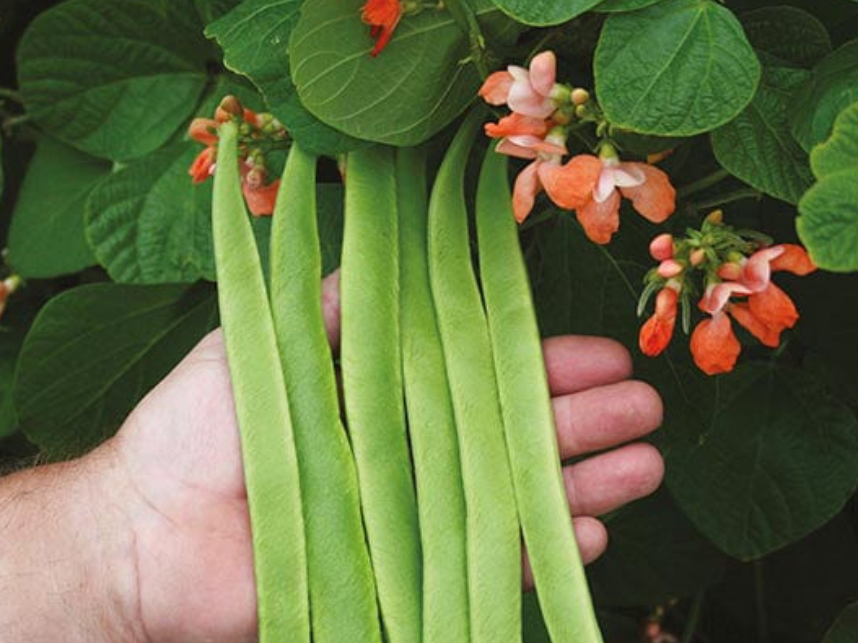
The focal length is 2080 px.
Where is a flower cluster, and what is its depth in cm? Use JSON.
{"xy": [549, 152], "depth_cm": 68.9}
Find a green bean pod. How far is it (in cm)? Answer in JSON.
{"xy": [271, 520], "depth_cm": 74.0}
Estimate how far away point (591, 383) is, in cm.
78.3
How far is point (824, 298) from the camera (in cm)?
83.4
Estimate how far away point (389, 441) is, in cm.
75.5
